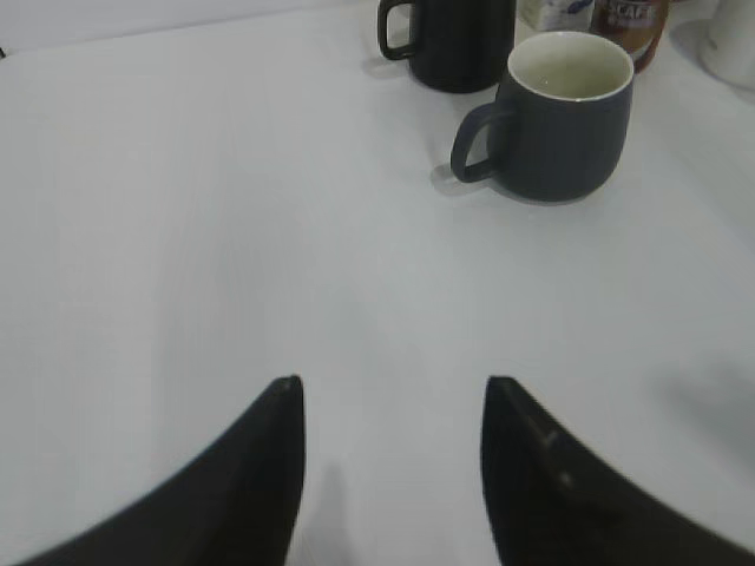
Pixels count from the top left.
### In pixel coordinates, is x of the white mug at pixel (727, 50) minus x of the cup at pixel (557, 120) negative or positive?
Positive

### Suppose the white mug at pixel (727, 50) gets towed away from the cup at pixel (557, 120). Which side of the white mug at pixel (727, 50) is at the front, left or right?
Right

